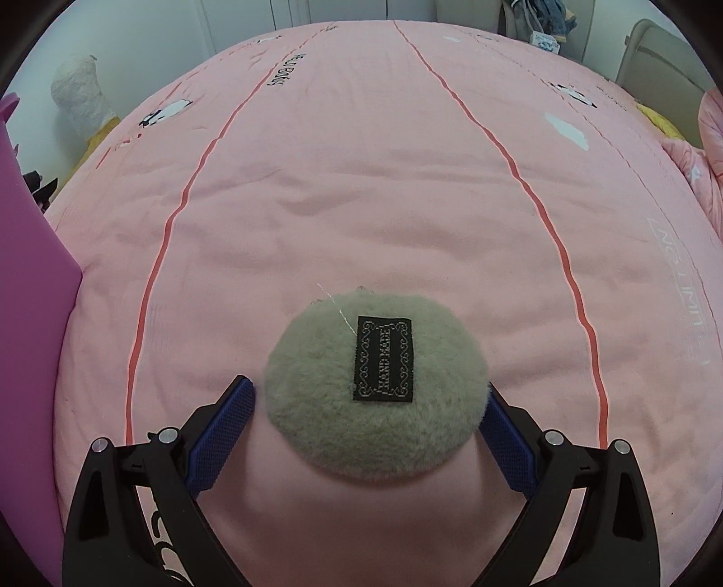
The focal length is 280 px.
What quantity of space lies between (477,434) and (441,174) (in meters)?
0.154

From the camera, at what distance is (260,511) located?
0.272 ft

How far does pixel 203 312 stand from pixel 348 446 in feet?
0.330

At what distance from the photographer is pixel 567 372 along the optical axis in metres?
0.104

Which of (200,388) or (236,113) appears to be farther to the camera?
(236,113)

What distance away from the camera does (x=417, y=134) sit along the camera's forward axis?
7.47 inches

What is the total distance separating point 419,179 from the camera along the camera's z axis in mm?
162

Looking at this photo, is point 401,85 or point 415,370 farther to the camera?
point 401,85

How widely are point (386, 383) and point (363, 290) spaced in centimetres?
6.2

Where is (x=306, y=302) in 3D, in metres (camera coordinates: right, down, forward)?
(-0.026, 0.000, 0.125)

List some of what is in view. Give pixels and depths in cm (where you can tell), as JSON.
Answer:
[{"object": "purple-pink box wall", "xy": [28, 271]}, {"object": "round fuzzy grey-green pouch", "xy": [362, 389], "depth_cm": 7.0}, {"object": "pink bedspread", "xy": [362, 181], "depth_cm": 16.1}]

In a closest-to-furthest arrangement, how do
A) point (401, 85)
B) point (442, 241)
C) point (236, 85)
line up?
point (442, 241) < point (401, 85) < point (236, 85)

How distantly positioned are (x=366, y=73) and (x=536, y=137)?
0.750 ft

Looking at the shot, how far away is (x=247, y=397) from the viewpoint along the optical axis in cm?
10.0

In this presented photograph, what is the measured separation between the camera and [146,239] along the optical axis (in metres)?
0.149

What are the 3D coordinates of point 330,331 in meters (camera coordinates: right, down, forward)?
(-0.009, 0.008, 0.079)

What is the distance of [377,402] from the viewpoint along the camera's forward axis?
0.228 ft

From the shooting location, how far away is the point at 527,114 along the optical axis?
0.227m
